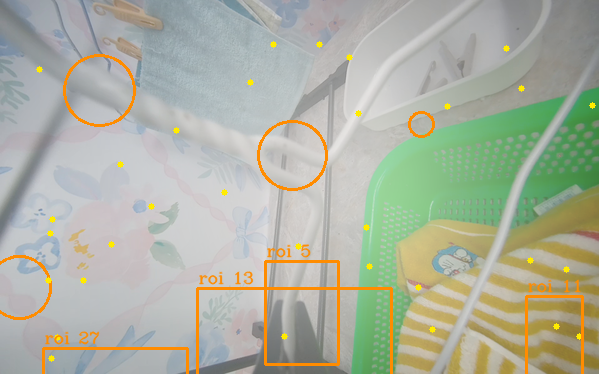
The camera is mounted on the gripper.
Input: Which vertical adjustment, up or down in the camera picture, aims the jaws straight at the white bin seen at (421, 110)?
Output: up
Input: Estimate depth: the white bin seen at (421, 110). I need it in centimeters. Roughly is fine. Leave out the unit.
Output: 30
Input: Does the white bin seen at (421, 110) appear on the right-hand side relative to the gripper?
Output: Yes
